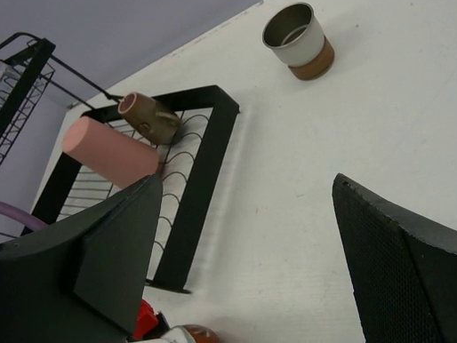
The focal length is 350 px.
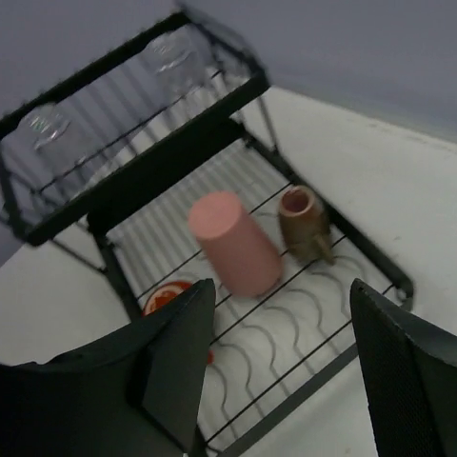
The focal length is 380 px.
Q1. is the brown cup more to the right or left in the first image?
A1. left

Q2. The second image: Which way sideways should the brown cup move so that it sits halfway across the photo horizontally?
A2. left

